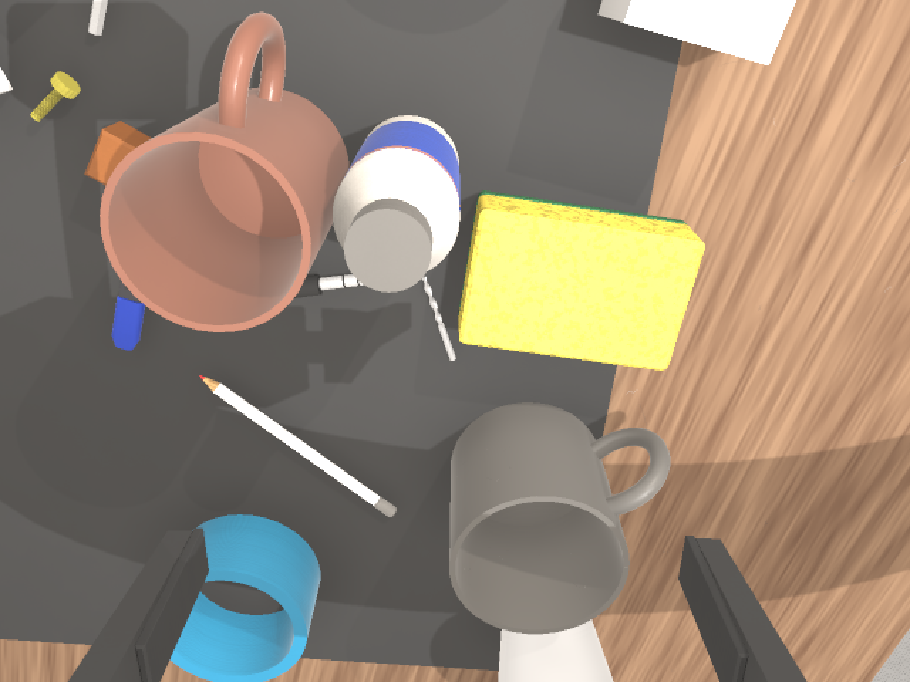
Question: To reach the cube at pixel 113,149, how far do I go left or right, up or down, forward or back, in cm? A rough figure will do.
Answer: left 15 / up 5 / forward 21

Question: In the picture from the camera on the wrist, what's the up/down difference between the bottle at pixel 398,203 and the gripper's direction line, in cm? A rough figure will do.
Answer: up 5

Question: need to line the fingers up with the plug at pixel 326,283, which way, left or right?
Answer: left

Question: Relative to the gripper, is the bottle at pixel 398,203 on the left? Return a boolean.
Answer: True

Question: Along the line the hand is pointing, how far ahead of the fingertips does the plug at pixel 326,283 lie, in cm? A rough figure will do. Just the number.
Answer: 23

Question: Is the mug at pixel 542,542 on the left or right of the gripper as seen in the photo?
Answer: right

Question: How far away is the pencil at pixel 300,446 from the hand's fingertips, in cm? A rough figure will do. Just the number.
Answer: 28

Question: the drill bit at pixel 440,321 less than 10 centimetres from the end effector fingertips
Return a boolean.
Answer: False

